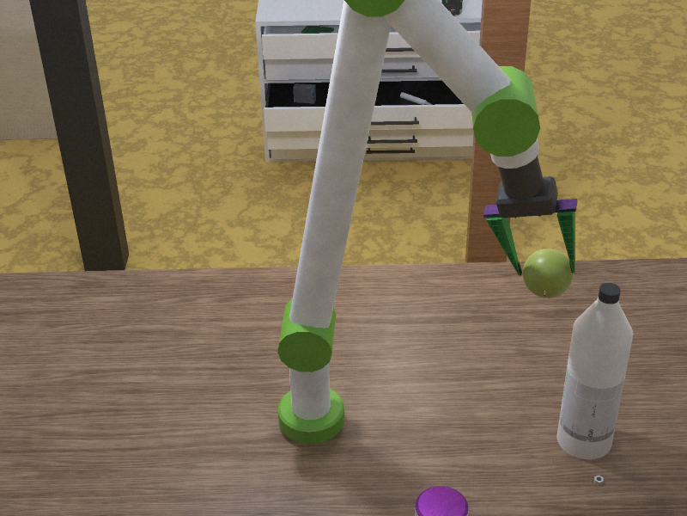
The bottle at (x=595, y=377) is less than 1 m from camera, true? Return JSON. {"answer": false}
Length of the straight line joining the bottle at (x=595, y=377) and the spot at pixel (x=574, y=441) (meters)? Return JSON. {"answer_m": 0.15}
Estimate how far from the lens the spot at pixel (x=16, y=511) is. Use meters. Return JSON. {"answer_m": 1.61}
